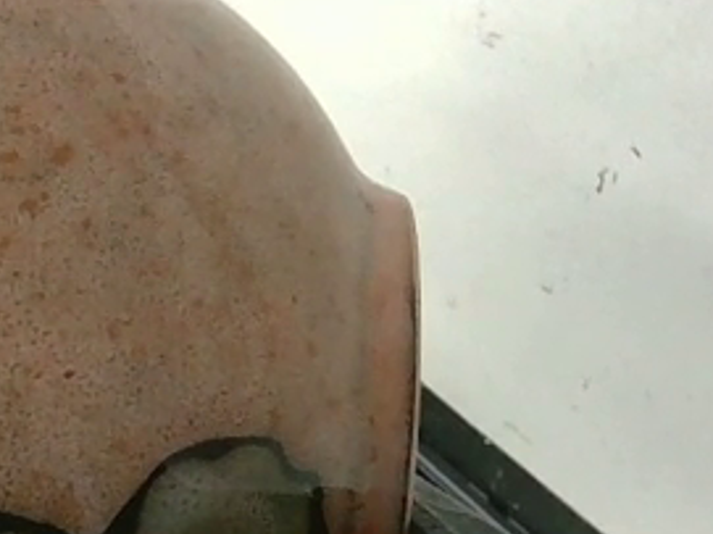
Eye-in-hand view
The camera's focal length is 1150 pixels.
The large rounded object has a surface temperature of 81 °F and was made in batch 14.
### am i right that point (424,240) is further from camera than the speckled outer wall at pixel (43,288)
Answer yes or no.
Yes

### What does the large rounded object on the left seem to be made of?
It seems to be made of glazed ceramic.

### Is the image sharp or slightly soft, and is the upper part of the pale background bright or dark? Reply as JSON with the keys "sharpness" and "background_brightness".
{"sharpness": "slightly soft", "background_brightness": "bright"}

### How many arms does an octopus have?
An octopus has eight arms.

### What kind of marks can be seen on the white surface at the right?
It has a few small, dark scuffs or smudges scattered across it.

### Is the distance from the camera to point (256,327) smaller than the distance from the camera to point (448,153)? Answer yes or no.
Yes

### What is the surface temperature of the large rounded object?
The surface temperature of the large rounded object is 81 °F.

### Tell me the distance from the viewpoint to point (390,369). I need it in meters.
0.116 meters

